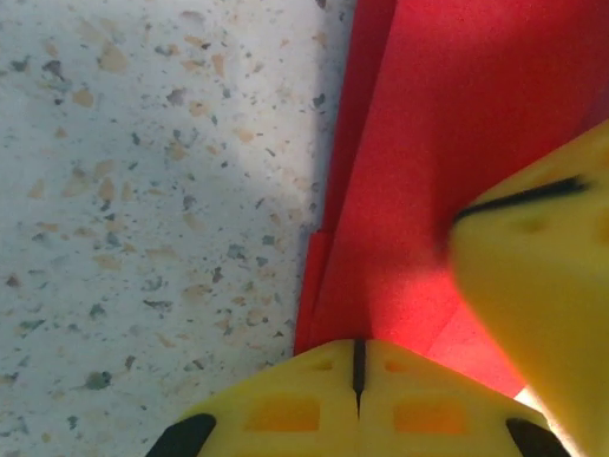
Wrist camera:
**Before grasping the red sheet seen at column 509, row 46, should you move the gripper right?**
Yes.

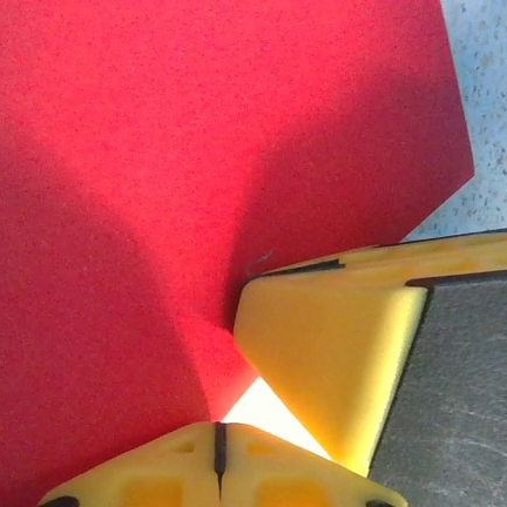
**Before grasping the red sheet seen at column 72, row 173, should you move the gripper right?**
No.

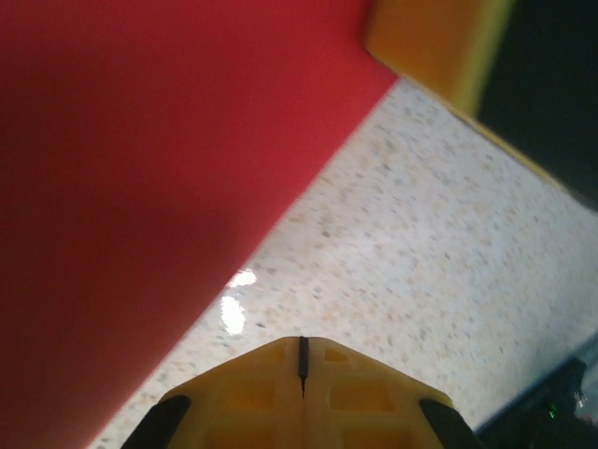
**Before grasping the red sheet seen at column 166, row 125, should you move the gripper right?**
No.

